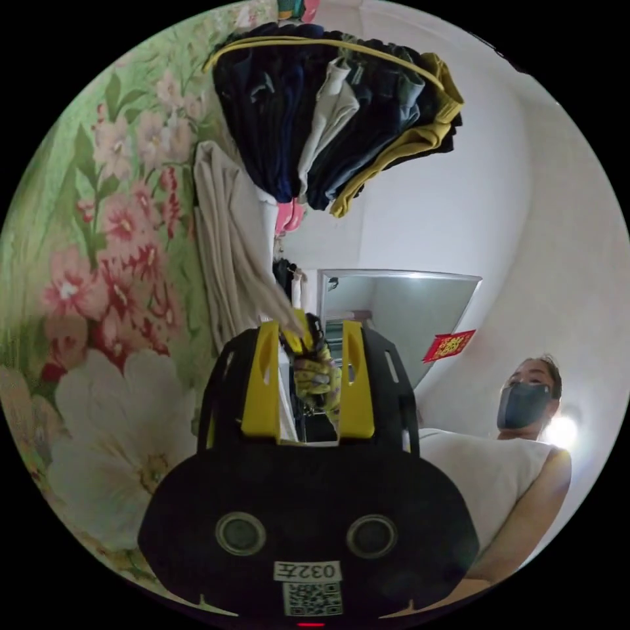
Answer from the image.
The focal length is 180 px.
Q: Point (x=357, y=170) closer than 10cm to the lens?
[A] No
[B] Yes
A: A
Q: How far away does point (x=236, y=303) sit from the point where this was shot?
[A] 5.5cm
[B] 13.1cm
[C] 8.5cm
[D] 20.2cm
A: D
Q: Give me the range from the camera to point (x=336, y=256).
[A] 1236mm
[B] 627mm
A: A
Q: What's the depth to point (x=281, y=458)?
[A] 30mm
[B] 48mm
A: B
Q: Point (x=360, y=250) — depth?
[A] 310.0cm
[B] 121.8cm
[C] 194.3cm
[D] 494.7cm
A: B
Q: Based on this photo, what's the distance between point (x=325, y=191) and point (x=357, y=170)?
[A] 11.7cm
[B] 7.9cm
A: A
